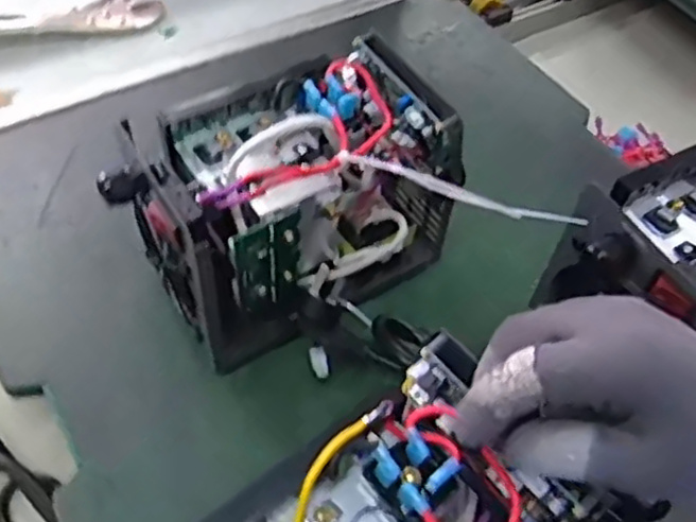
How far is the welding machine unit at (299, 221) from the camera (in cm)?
51.5
